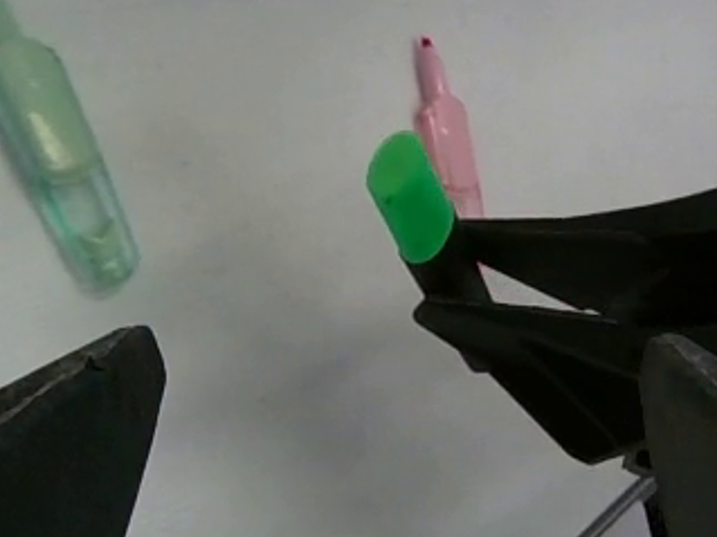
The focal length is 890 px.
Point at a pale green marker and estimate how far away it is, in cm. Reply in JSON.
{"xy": [23, 75], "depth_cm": 28.9}
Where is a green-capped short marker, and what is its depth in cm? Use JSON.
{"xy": [407, 192], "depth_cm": 25.6}
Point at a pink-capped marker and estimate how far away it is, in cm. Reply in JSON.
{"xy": [441, 124], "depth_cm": 42.9}
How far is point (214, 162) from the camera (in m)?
0.350
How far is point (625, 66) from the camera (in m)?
0.567
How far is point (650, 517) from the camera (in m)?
0.533
